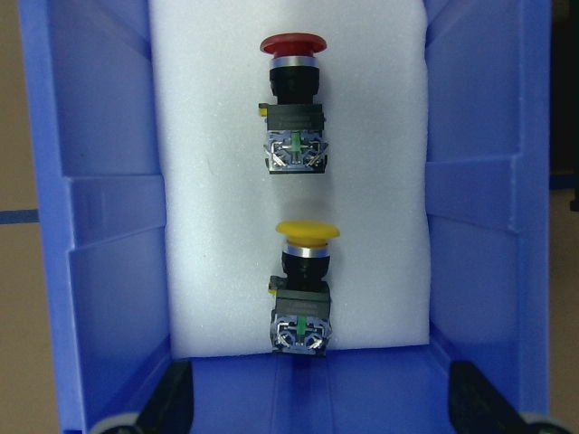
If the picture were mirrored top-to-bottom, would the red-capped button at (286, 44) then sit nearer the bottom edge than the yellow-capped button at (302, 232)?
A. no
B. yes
B.
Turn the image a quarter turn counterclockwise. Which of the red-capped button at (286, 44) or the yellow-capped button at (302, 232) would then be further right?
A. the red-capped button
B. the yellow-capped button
B.
